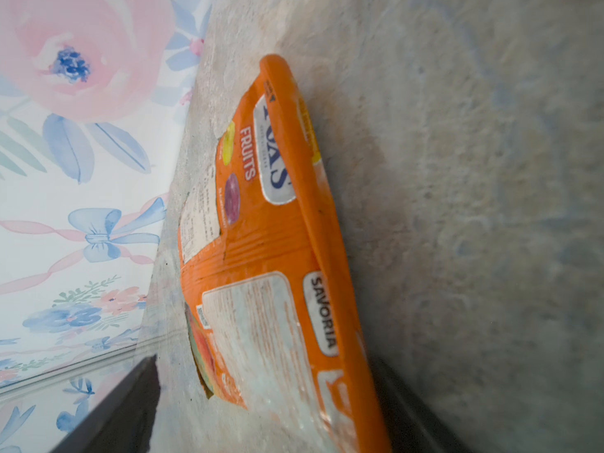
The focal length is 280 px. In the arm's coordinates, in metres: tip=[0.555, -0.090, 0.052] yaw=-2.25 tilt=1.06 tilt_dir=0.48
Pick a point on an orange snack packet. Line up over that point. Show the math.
Orange snack packet: at (273, 233)
Going straight down, the gripper lands at: (269, 369)
Error right in the picture ≈ 0.002 m
Error up in the picture ≈ 0.045 m
Picture right, in the arm's axes = (cos(yaw), sin(yaw)) = (cos(-2.25), sin(-2.25)) = (-0.628, -0.778)
Picture up, in the arm's axes = (-sin(yaw), cos(yaw)) = (0.778, -0.628)
Move = error right · picture right + error up · picture up = 0.002 · (-0.628, -0.778) + 0.045 · (0.778, -0.628) = (0.034, -0.030) m
New position = tip + move = (0.555, -0.090) + (0.034, -0.030) = (0.589, -0.120) m
Length of the move = √(0.034² + (-0.030)²) = 0.045 m
Lined up to begin with (within 0.02 m)? 0.045 ≥ 0.02, so no
